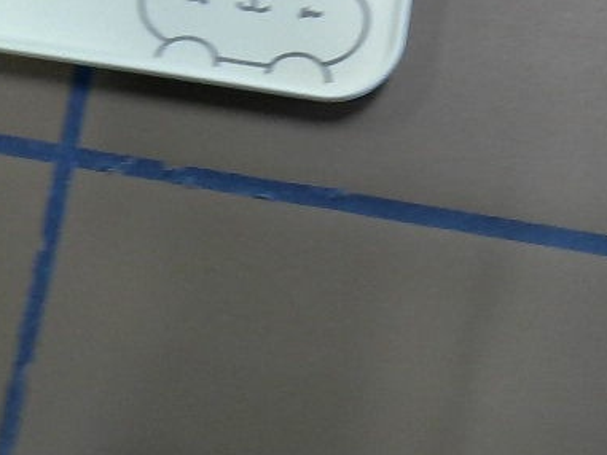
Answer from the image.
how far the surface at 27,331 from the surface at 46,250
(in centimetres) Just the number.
3.9
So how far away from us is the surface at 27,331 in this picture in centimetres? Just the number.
35.4
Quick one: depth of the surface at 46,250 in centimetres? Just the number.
35.9
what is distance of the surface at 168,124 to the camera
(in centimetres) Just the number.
36.1
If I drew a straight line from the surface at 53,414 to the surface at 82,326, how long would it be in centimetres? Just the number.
4.2
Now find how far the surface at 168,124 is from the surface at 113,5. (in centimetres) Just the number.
6.7
